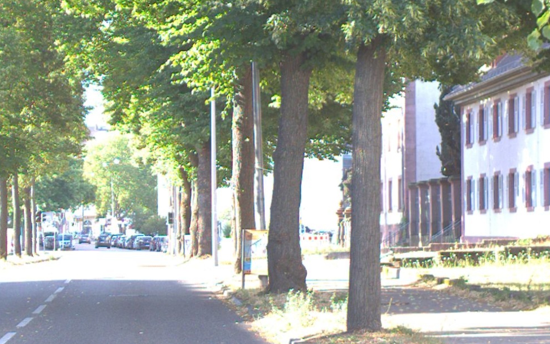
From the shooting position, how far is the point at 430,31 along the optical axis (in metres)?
21.7

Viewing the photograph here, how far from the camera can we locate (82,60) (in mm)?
78652

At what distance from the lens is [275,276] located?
3863 cm

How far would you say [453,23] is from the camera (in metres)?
22.2

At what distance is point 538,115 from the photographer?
7526 centimetres

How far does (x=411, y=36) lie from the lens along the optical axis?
852 inches

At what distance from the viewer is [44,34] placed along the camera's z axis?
2844 inches

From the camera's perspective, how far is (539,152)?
75.1 meters

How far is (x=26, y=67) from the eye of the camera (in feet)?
219
